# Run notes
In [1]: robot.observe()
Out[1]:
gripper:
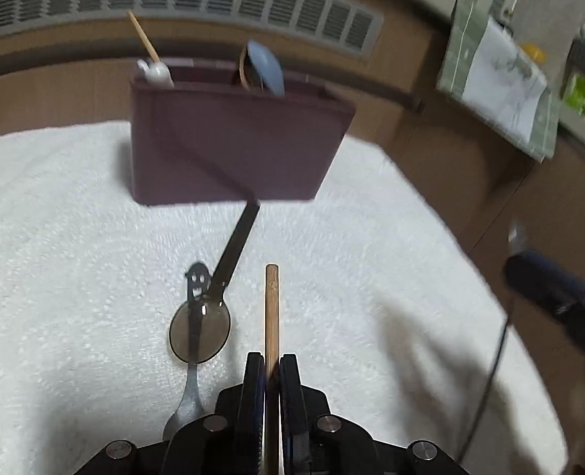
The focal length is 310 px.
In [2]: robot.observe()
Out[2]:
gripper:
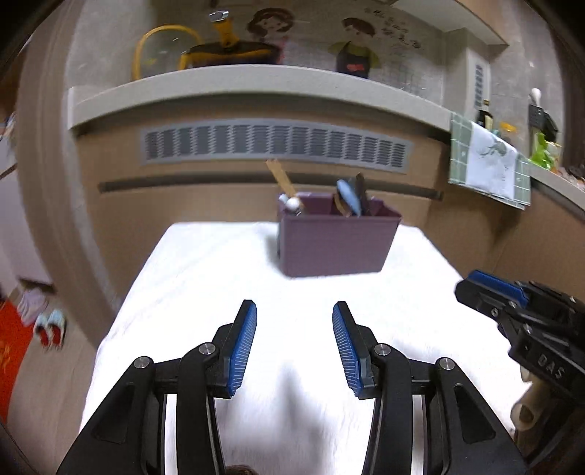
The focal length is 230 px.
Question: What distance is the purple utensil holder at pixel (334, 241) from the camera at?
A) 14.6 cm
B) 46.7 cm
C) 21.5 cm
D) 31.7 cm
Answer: D) 31.7 cm

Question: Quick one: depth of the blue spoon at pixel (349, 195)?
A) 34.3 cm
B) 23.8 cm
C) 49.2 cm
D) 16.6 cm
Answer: A) 34.3 cm

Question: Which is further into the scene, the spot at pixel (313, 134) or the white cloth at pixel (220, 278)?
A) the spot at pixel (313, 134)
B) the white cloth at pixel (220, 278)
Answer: A) the spot at pixel (313, 134)

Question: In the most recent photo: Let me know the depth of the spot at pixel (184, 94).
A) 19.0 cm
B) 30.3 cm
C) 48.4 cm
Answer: B) 30.3 cm

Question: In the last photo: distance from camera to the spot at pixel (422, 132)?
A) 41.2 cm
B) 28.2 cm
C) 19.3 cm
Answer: A) 41.2 cm

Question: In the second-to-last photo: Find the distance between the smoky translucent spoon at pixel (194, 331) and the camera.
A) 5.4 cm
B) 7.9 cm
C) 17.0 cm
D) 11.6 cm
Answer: C) 17.0 cm

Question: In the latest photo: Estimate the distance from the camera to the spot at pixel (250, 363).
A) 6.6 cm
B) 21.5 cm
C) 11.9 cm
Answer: B) 21.5 cm

